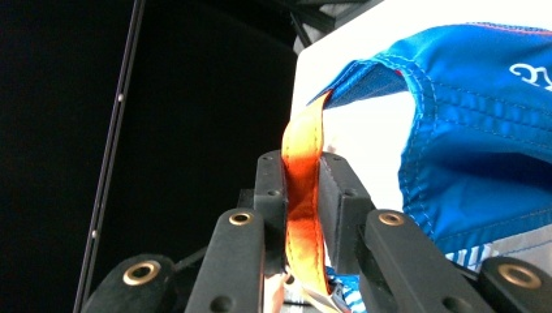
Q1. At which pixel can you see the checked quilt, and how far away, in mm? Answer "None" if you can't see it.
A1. None

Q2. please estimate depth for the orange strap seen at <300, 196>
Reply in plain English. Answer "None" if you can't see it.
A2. Maybe 110mm.

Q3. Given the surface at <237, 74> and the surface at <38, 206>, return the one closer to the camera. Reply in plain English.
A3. The surface at <38, 206> is in front.

